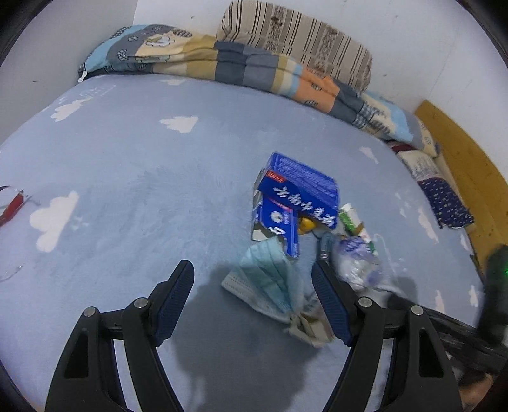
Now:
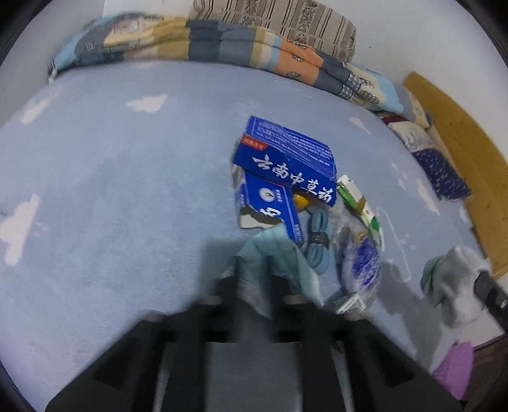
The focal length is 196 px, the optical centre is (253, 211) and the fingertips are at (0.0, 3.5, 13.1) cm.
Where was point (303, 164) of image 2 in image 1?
[312, 196]
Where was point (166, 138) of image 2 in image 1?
[197, 159]
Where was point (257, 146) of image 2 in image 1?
[278, 179]
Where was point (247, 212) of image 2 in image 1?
[258, 228]
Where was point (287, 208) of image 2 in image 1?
[290, 229]
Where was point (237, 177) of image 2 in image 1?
[257, 199]
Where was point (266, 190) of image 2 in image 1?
[277, 213]
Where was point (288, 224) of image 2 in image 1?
[289, 242]
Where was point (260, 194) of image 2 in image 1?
[271, 215]
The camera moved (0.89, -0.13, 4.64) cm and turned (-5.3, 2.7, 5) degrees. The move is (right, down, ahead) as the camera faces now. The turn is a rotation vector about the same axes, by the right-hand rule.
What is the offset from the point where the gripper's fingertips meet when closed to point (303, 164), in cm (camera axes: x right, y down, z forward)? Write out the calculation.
Match in image 1: (312, 196)
Lens distortion: small
With the camera's turn undone = (312, 196) rotated by (5.3, -2.7, -5) degrees = (300, 173)
Parallax in y = 173 - 164 = 9 px, too small to triangulate
Depth ≈ 16.4 cm
Right of the camera ≈ 4.4 cm
Down from the camera ≈ -4.1 cm
From the fingertips = (right, down, depth) - fingertips = (4.4, -4.1, 16.4) - (0.0, 3.5, 13.1) = (4.4, -7.6, 3.3) cm
Is that point where the fingertips would close? no
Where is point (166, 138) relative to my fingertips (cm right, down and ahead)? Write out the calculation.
Match in image 1: (197, 159)
Lens distortion: too large to triangulate
Depth ≈ 22.6 cm
Right of the camera ≈ -11.5 cm
Down from the camera ≈ -9.7 cm
From the fingertips = (right, down, depth) - fingertips = (-11.5, -9.7, 22.6) - (0.0, 3.5, 13.1) = (-11.5, -13.2, 9.5) cm
Is that point where the fingertips would close? no
